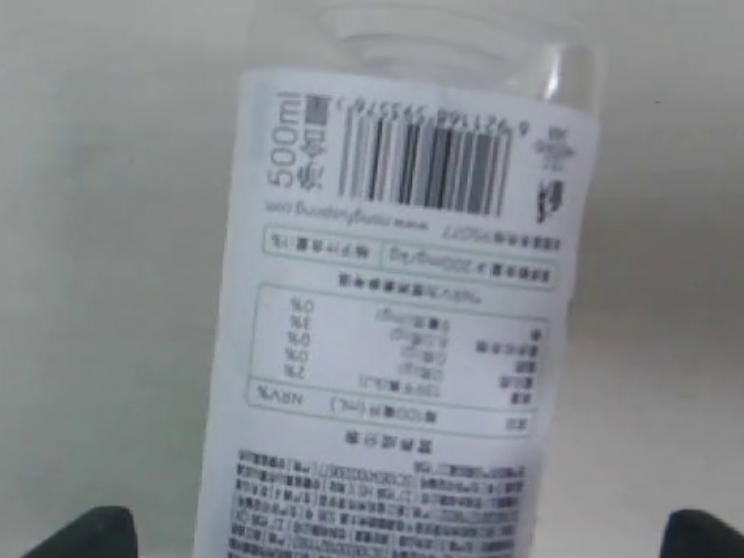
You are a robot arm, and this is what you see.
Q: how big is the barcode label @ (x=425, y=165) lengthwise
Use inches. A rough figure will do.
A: roughly 1 inch
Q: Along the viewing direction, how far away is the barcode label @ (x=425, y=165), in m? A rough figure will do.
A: roughly 0.12 meters
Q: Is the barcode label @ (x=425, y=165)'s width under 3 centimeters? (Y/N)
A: Y
